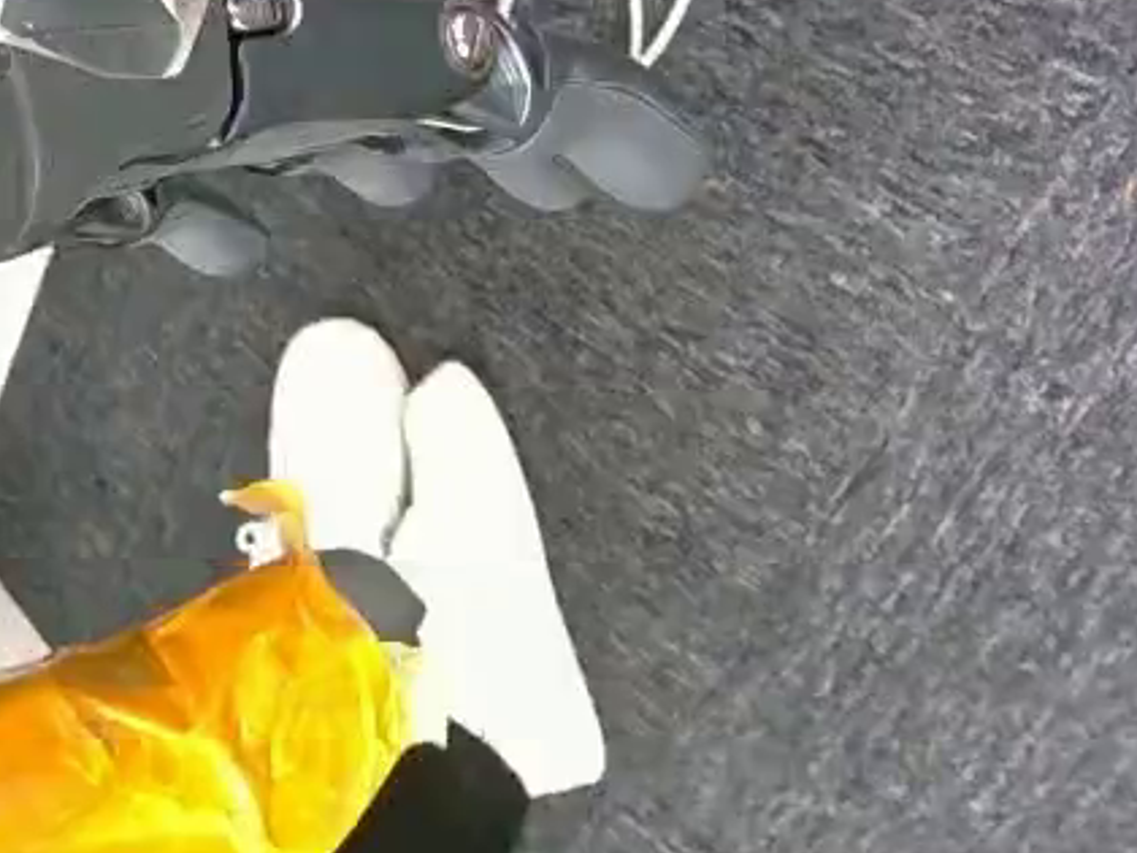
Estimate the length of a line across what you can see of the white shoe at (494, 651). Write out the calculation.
Actual span ≈ 25.4 cm
Endpoints: (416, 390), (538, 795)
Span in pixels = √((538 − 416)² + (795 − 390)²) = 423 px
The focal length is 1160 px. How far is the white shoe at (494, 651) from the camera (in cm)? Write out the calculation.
Distance from the camera = focal length × actual span / span in pixels = 1160 × 25.4 / 423 = 69.7 cm
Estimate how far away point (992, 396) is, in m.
0.593
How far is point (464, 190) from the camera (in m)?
0.778
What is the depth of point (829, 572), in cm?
64.4
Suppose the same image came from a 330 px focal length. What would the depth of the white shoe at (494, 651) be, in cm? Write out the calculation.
Distance from the camera = focal length × actual span / span in pixels = 330 × 25.4 / 423 = 19.8 cm
